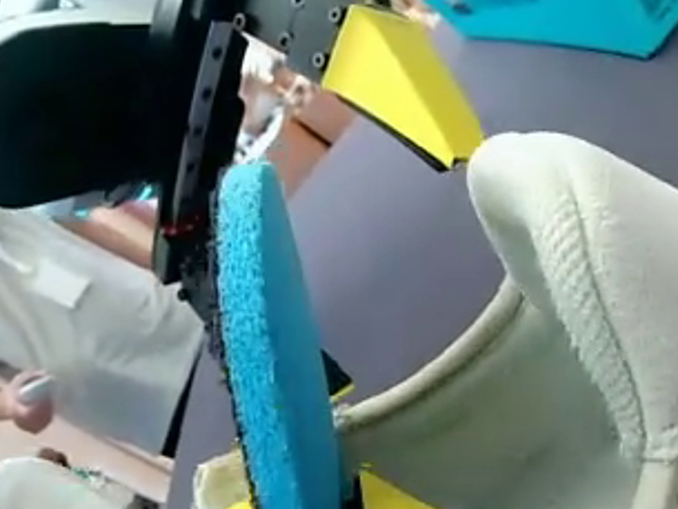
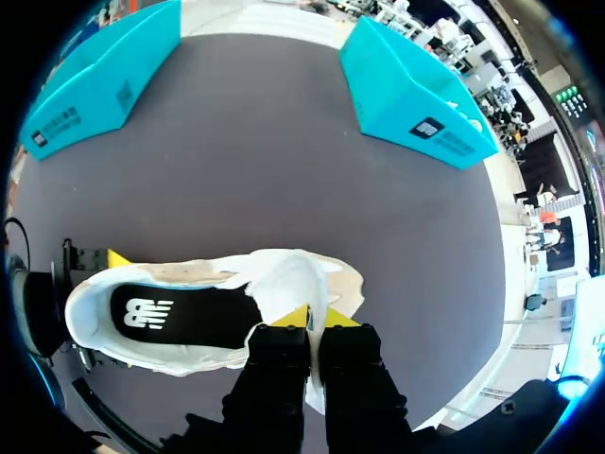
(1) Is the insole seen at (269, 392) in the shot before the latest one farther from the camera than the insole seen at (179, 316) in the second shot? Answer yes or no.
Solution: No
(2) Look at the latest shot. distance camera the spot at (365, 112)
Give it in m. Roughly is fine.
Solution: 0.29
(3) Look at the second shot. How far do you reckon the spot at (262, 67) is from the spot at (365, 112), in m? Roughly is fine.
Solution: 0.21
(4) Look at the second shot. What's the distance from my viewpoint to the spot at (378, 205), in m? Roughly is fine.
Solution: 0.29
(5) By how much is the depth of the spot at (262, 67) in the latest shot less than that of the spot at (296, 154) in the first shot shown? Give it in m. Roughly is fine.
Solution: 2.49
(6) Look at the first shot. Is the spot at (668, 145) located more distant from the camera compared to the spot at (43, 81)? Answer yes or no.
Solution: Yes
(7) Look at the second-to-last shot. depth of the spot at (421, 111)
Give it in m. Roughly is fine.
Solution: 0.09
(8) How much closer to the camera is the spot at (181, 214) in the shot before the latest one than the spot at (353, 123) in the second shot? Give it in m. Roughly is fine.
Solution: 0.13
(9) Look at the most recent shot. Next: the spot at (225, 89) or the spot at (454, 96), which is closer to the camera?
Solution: spot at (225, 89)
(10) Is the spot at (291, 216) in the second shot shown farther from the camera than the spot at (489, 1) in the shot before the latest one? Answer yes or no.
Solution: No
